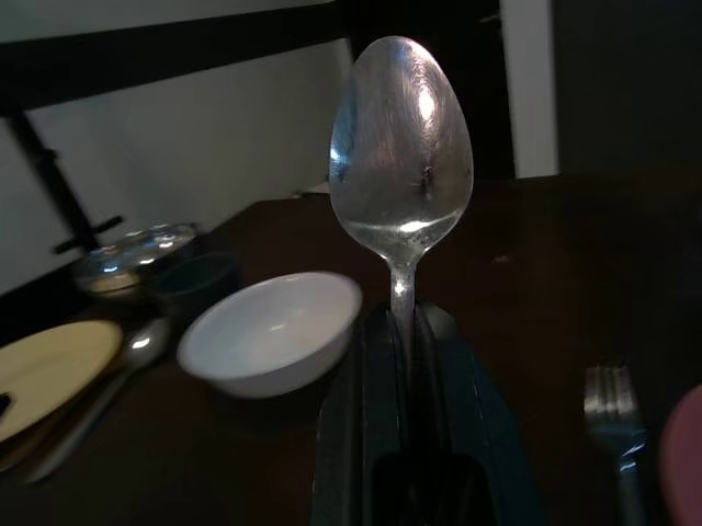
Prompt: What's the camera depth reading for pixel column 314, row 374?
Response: 35.0 centimetres

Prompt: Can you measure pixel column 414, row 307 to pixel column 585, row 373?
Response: 26.9 centimetres

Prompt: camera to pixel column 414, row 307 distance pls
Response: 10.7 centimetres

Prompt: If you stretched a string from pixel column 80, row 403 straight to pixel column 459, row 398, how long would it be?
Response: 47.6 centimetres

